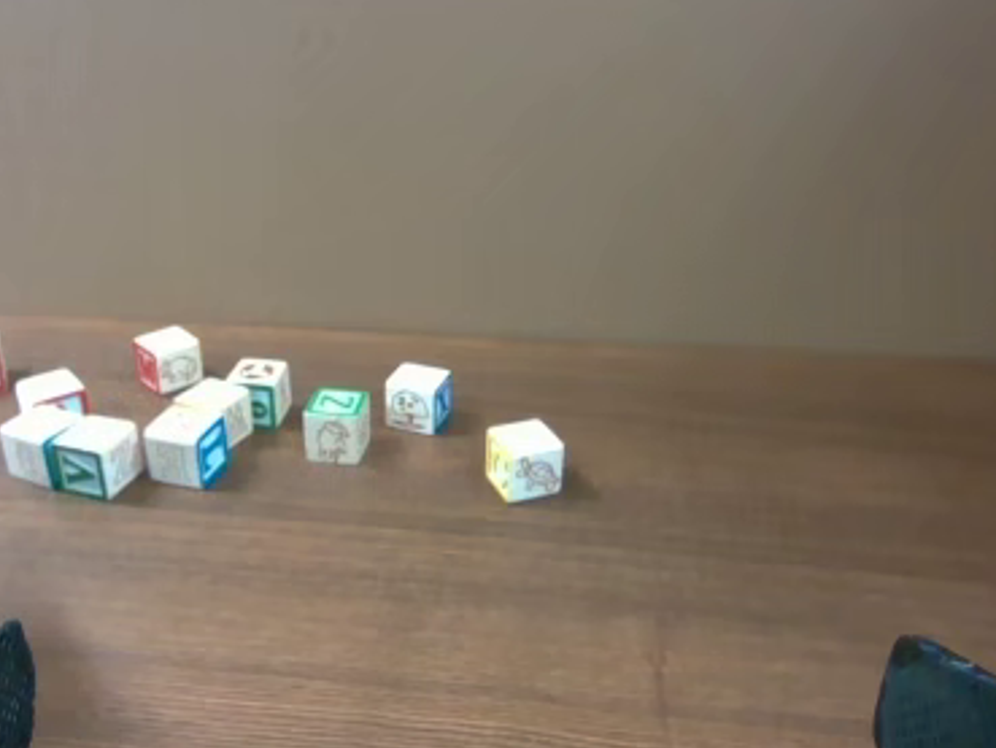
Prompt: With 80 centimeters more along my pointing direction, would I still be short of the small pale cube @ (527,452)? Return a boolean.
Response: false

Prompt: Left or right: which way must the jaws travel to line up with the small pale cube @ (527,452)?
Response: right

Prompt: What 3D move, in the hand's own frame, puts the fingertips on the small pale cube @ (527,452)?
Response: 3.4 centimeters to the right / 15.6 centimeters down / 31.1 centimeters forward

